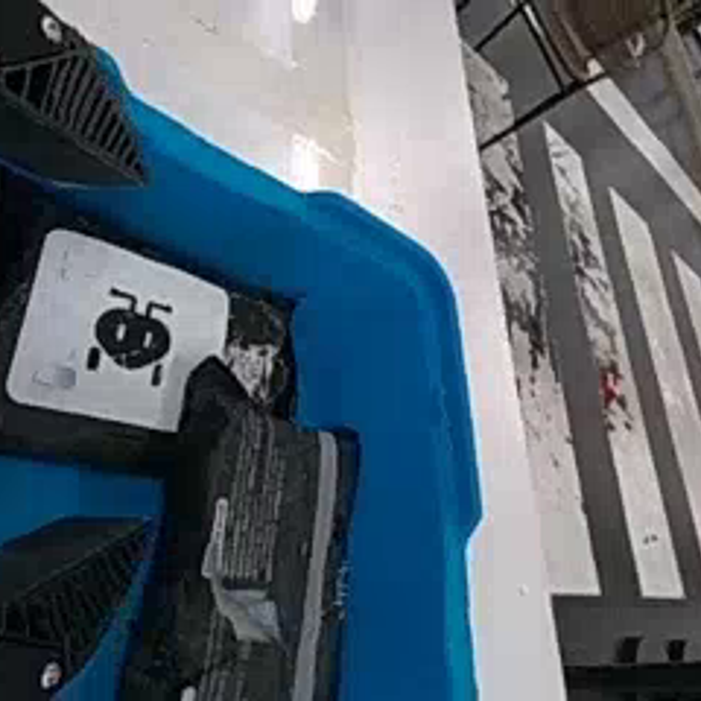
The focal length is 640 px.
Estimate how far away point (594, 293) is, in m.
2.780
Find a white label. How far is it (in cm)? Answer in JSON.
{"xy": [127, 319], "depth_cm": 20.9}
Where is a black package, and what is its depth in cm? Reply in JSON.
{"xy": [229, 562], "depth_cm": 20.3}
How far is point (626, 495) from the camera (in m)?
2.323
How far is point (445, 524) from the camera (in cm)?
24.1
